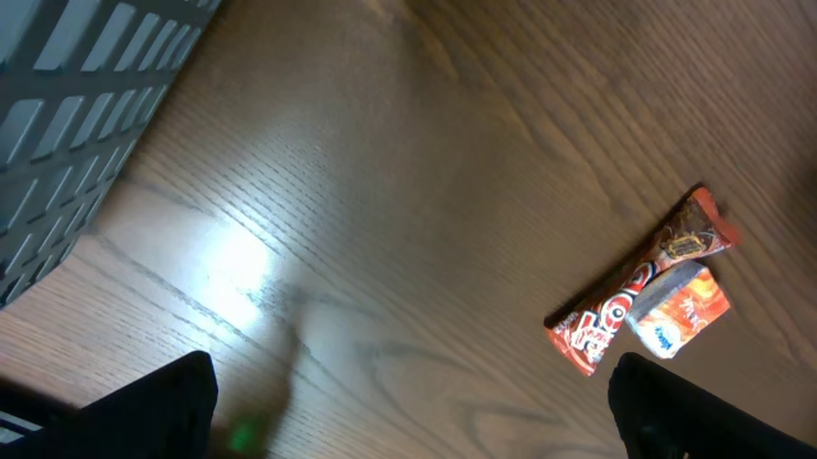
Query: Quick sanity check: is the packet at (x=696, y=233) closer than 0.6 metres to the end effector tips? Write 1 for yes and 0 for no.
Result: 1
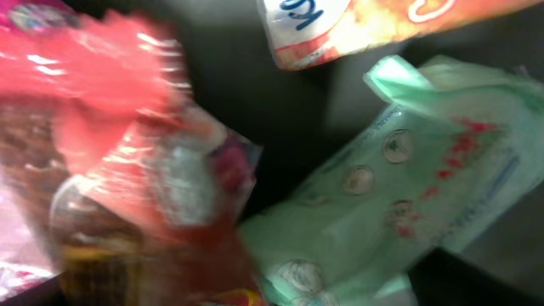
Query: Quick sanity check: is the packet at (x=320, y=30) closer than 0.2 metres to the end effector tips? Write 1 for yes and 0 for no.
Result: 1
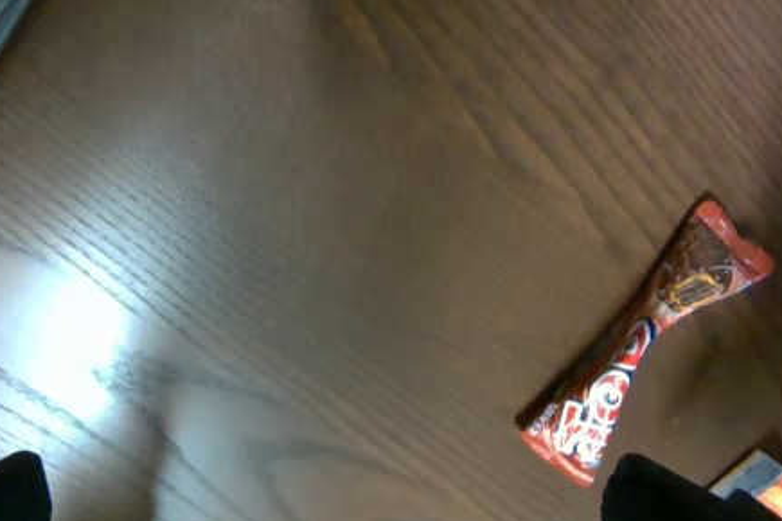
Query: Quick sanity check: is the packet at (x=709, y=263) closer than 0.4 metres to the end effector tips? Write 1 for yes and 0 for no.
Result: 1
